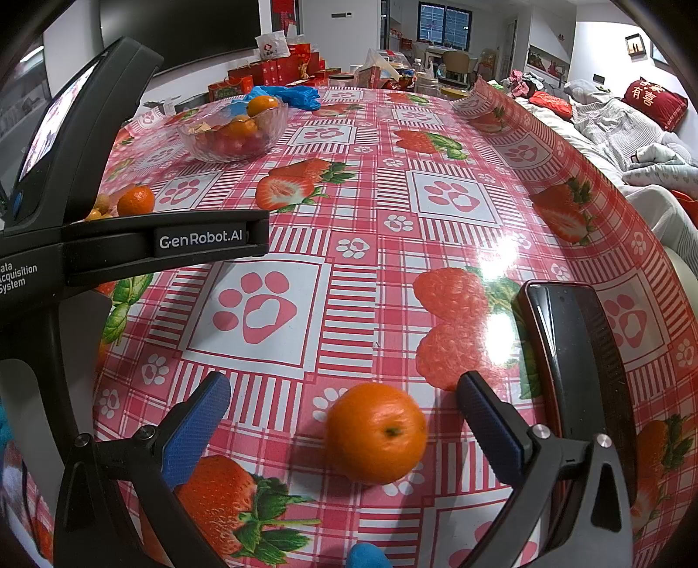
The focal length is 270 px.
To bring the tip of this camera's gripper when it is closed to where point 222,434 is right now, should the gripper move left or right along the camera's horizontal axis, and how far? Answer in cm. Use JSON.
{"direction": "left", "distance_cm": 5.4}

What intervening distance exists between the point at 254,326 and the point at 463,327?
109 millimetres

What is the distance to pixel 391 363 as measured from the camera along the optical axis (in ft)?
0.396

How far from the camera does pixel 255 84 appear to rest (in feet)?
5.051

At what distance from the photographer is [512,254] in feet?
0.533

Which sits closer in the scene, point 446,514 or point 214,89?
point 446,514

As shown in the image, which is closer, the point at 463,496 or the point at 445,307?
the point at 463,496

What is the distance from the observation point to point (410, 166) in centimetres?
22.9

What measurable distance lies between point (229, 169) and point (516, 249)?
274 millimetres

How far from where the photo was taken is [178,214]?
81mm

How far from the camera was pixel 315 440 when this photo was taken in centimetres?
10.1

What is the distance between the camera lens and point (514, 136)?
27.2cm

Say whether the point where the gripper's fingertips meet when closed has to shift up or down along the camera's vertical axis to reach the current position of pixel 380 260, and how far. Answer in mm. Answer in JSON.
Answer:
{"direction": "up", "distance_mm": 60}

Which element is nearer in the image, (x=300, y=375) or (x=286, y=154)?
(x=300, y=375)

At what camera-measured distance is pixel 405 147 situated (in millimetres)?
258

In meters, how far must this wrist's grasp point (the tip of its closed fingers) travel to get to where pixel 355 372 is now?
0.012

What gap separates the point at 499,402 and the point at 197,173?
31.8cm

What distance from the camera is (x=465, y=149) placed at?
0.268 metres

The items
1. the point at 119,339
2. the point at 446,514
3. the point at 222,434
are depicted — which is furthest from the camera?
the point at 119,339

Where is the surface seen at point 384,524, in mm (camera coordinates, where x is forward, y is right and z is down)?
(78, 17, 90)

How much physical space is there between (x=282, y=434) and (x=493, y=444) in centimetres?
8.3

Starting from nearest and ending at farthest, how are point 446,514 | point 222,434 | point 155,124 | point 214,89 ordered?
point 446,514 → point 222,434 → point 155,124 → point 214,89

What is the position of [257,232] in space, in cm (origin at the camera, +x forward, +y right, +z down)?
(10.8, -3.6, -2.8)

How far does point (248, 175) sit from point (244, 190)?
0.030m

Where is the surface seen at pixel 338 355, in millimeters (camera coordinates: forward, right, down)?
(123, -2, 26)

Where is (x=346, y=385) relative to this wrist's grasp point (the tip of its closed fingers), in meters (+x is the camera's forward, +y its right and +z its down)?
(-0.014, 0.001, 0.002)
